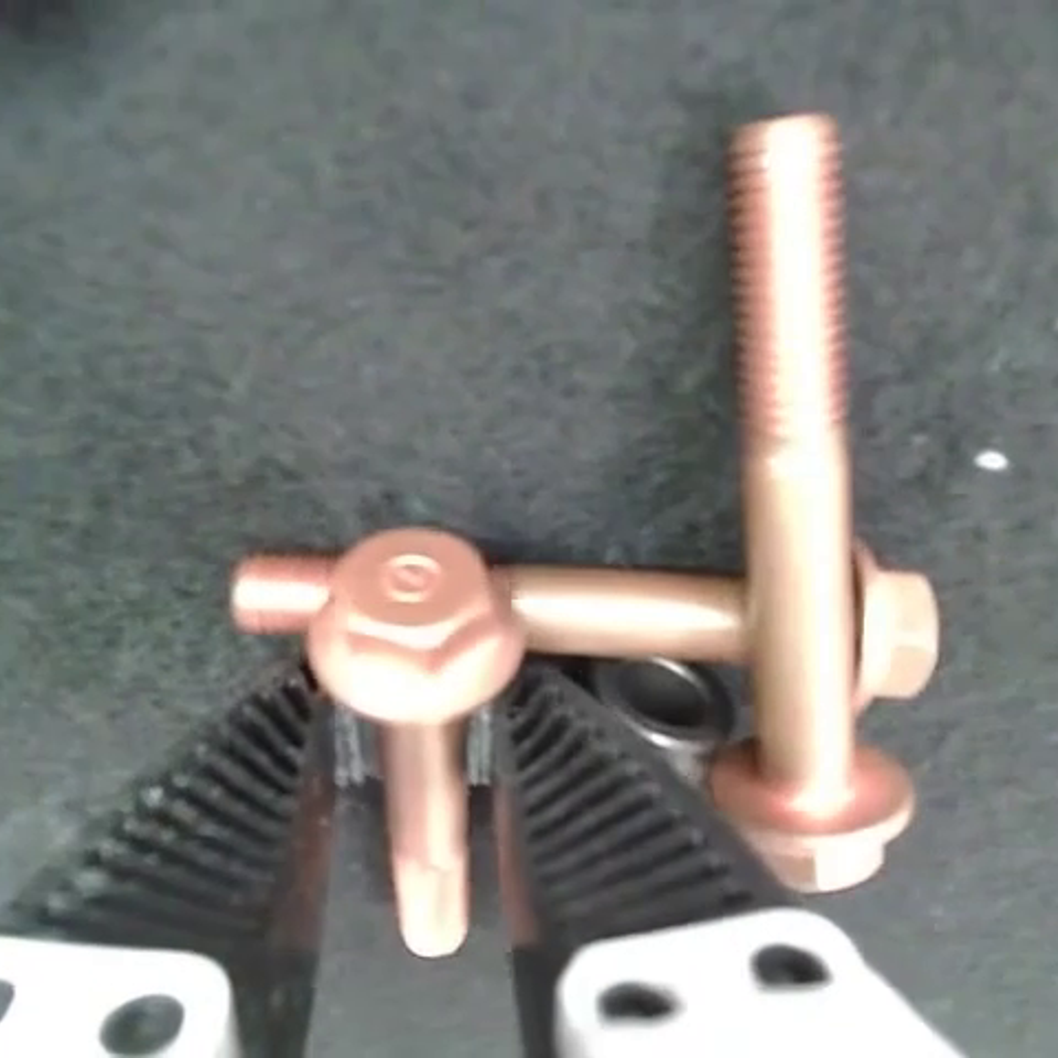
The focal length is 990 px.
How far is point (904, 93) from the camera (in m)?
0.096
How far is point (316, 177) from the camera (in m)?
0.099
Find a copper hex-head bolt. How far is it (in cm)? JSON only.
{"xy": [812, 799], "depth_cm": 10.6}
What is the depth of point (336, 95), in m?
0.096
